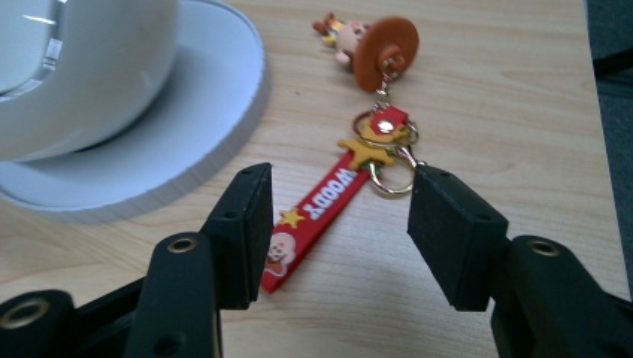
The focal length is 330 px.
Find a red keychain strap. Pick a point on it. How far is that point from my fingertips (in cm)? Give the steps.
Where the fingertips would meet: pixel (341, 197), depth ≈ 11.2 cm
Red keychain strap: pixel (303, 223), depth ≈ 13.8 cm
Ahead = object depth − fingertip depth = 13.8 − 11.2 = 2.6 cm
Right of the fingertips ≈ -1.4 cm
Down from the fingertips ≈ 1.2 cm
Straight-line distance = √(ahead² + right² + down²) = √(2.6² + (-1.4)² + 1.2²) = 3.2 cm
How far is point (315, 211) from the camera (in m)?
0.142
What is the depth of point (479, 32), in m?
0.201
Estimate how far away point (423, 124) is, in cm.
17.0
